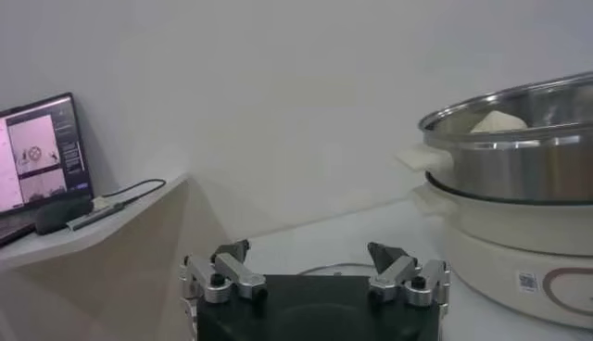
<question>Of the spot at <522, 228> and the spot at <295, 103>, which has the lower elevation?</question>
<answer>The spot at <522, 228>.</answer>
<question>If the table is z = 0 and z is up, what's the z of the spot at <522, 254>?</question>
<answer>88 mm.</answer>
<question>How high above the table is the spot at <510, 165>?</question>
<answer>186 mm.</answer>
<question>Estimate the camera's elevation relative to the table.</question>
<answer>309 mm.</answer>
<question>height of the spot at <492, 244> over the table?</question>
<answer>87 mm.</answer>
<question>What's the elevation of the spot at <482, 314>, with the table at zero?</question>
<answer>0 mm.</answer>
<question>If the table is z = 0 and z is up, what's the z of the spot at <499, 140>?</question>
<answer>211 mm.</answer>
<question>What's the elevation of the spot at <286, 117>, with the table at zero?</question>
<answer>256 mm.</answer>
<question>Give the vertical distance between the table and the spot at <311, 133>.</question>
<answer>206 mm.</answer>
